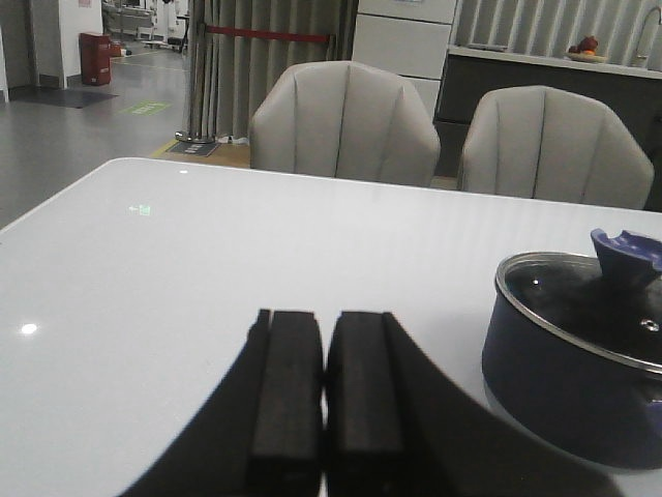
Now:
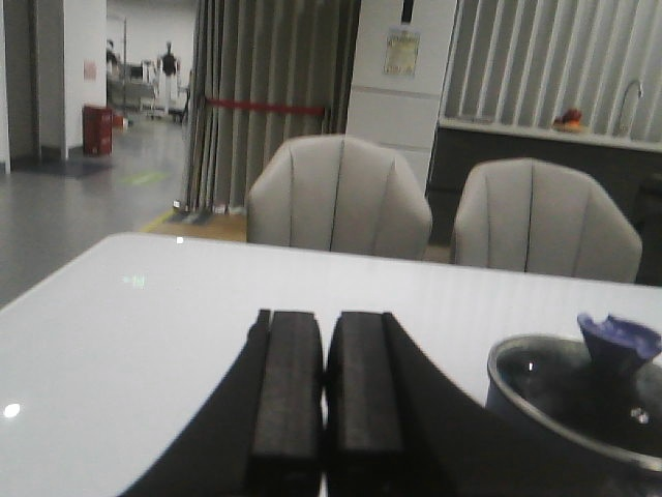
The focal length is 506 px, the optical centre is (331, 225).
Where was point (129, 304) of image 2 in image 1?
[133, 224]
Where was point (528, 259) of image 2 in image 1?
[535, 188]
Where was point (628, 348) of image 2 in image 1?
[644, 260]
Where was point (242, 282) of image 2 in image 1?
[246, 205]
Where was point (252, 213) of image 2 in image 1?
[255, 140]
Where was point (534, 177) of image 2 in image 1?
[546, 105]
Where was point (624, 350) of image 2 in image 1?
[639, 262]
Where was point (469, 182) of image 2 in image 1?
[479, 110]
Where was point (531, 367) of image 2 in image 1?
[538, 281]
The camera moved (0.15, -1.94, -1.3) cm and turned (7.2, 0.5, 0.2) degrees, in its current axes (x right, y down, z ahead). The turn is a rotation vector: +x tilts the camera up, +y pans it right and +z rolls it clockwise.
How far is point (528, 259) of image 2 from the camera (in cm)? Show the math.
Same point in image 1: (535, 188)
Lens distortion: small
Without the rotation = (535, 188) rotated by (-7.2, -0.5, -0.2) degrees = (530, 251)
Parallax in y = 251 − 259 = -8 px, too small to triangulate
Depth ≈ 139.1 cm
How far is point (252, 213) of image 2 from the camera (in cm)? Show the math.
Same point in image 1: (255, 140)
Lens distortion: small
Without the rotation = (255, 140) rotated by (-7.2, -0.5, -0.2) degrees = (251, 205)
Parallax in y = 205 − 213 = -8 px, too small to triangulate
Depth ≈ 128.1 cm
